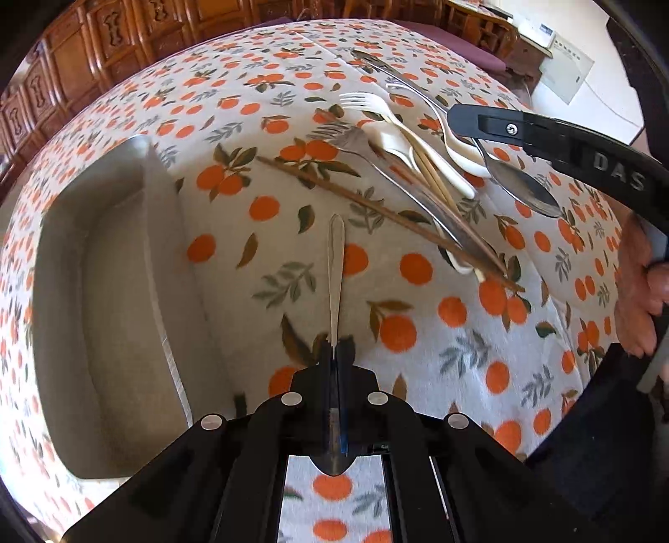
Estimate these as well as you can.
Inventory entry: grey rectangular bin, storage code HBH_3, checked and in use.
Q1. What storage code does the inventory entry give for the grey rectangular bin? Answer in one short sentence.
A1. The storage code is HBH_3.

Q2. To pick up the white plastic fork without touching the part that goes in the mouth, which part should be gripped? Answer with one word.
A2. Handle

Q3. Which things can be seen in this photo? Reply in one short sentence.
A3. There are metal spoons, forks, white plastic utensils, thin wooden sticks, a grey bin, a patterned tablecloth, a black gripper, a hand and wooden furniture.

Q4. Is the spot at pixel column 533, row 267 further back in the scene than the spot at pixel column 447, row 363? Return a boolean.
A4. true

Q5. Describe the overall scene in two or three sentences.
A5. A black gripper holds a metal spoon over a table covered with a white cloth printed with oranges and leaves. A grey rectangular bin sits on the left, and a loose pile of cutlery and sticks lies toward the upper right. Carved wooden furniture stands behind the table, and a hand is visible at the right edge.

